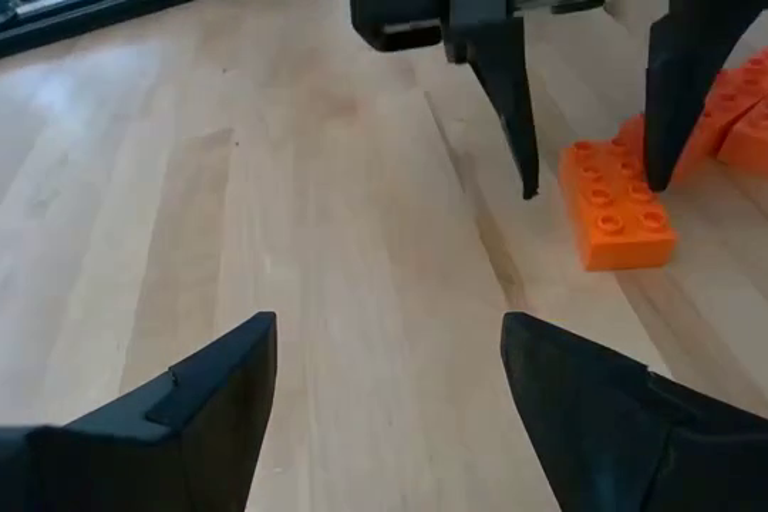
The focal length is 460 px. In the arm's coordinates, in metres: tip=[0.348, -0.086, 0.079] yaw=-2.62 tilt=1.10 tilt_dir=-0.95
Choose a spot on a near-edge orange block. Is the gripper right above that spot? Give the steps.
Near-edge orange block: at (623, 232)
Spot straight below the gripper: (418, 462)
Error right in the image ≈ 0.096 m
Error up in the image ≈ 0.077 m
Image right, in the arm's axes = (cos(yaw), sin(yaw)) = (cos(-2.62), sin(-2.62)) = (-0.867, -0.498)
Image up, in the arm's axes = (-sin(yaw), cos(yaw)) = (0.498, -0.867)
Move = error right × image right + error up × image up = 0.096 × (-0.867, -0.498) + 0.077 × (0.498, -0.867) = (-0.045, -0.115) m
New position = tip + move = (0.348, -0.086) + (-0.045, -0.115) = (0.303, -0.201) m
Distance to move = √((-0.045)² + (-0.115)²) = 0.123 m
Lined up (within 0.02 m)? 0.123 ≥ 0.02, so no
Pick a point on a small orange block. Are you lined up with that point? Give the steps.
Small orange block: at (760, 144)
Spot straight below the gripper: (418, 462)
Error right in the image ≈ 0.169 m
Error up in the image ≈ 0.118 m
Image right, in the arm's axes = (cos(yaw), sin(yaw)) = (cos(-2.62), sin(-2.62)) = (-0.867, -0.498)
Image up, in the arm's axes = (-sin(yaw), cos(yaw)) = (0.498, -0.867)
Move = error right × image right + error up × image up = 0.169 × (-0.867, -0.498) + 0.118 × (0.498, -0.867) = (-0.088, -0.186) m
New position = tip + move = (0.348, -0.086) + (-0.088, -0.186) = (0.260, -0.272) m
Distance to move = √((-0.088)² + (-0.186)²) = 0.206 m
Lined up (within 0.02 m)? 0.206 ≥ 0.02, so no
